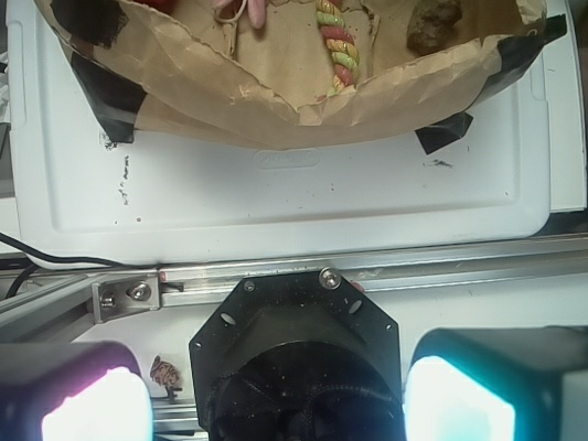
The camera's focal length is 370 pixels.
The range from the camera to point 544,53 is 30.7 centimetres.
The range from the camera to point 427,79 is 16.5 centimetres.
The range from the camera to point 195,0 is 27.9 centimetres.
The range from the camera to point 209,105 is 16.2 centimetres.
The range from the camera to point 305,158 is 29.4 centimetres.
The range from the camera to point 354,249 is 29.8 centimetres.
